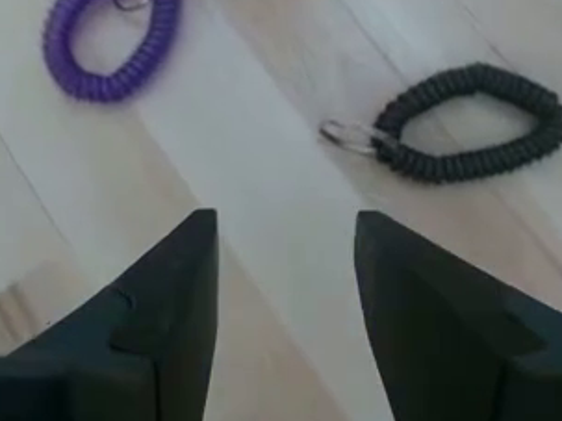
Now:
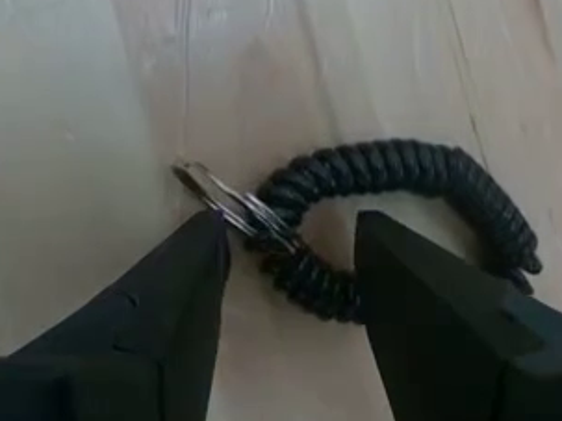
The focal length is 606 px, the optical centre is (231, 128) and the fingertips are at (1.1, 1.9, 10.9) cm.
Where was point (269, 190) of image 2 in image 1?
[379, 124]
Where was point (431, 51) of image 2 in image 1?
[445, 18]
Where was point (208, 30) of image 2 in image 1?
[317, 61]
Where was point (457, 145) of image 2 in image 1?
[477, 61]
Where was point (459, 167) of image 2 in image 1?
[484, 72]
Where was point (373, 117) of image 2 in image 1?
[425, 67]
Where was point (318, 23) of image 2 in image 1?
[375, 33]
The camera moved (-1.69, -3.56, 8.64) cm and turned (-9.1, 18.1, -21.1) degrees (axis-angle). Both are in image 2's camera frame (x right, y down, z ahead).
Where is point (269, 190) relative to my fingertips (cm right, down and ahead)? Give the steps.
Same point in image 1: (379, 124)
Lens distortion: small
Corrected for the turn = (379, 124) rotated by (9.1, -18.1, 21.1) degrees = (198, 48)
Shift in y = 48 - 190 = -142 px
Pixels from centre = 48 - 128 = -80 px
Depth = (focal length * move down - pixels from centre * move ahead) / shift = (606 * (-3.56) - (-80) * 8.64) / (-142) = (-2157.36 - (-691.2)) / (-142) = -1466.16 / (-142) = 10.3 cm
Right of the camera = (x - centre x) * depth / focal length = (269 - 231) * 10.3 / 606 = 0.6 cm
Down from the camera = (y - centre y) * depth / focal length = (190 - 128) * 10.3 / 606 = 1.1 cm
Offset = (right, down, depth) - fingertips = (0.6, 1.1, 10.3) - (1.1, 1.9, 10.9) = (-0.5, -0.8, -0.6) cm
If I closed now, would that point be between the fingertips? yes
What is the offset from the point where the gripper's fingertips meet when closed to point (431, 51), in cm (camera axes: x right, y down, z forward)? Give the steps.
Same point in image 1: (445, 18)
Lens distortion: small
Corrected for the turn = (445, 18) rotated by (9.1, -18.1, 21.1) degrees = (294, -24)
Shift in x = 294 - 431 = -137 px
Pixels from centre = 294 - 231 = 63 px
Depth = (focal length * move right - pixels from centre * move ahead) / shift = (606 * (-1.69) - 63 * 8.64) / (-137) = (-1024.14 - 544.32) / (-137) = -1568.46 / (-137) = 11.4 cm
Right of the camera = (x - centre x) * depth / focal length = (431 - 231) * 11.4 / 606 = 3.8 cm
Down from the camera = (y - centre y) * depth / focal length = (51 - 128) * 11.4 / 606 = -1.4 cm
Offset = (right, down, depth) - fingertips = (3.8, -1.4, 11.4) - (1.1, 1.9, 10.9) = (2.7, -3.3, 0.5) cm
If I closed now, would that point be between the fingertips? no
